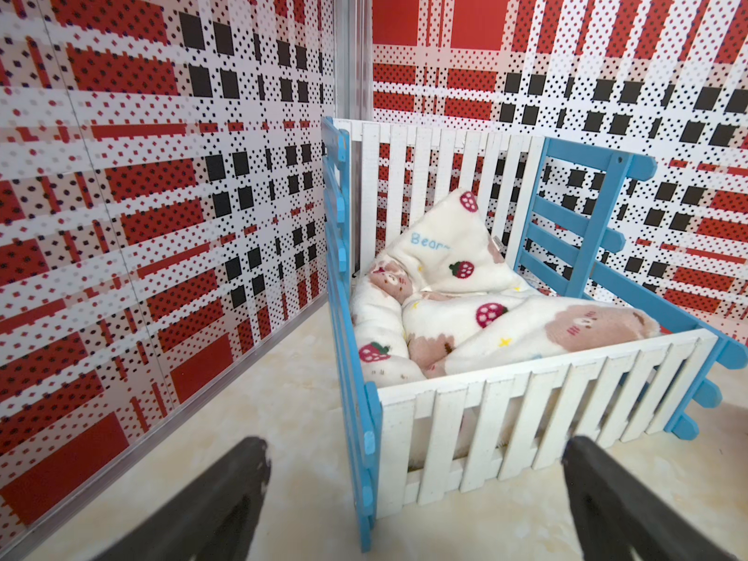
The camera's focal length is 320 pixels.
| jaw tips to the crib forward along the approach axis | 11.4 cm |
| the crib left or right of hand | right |
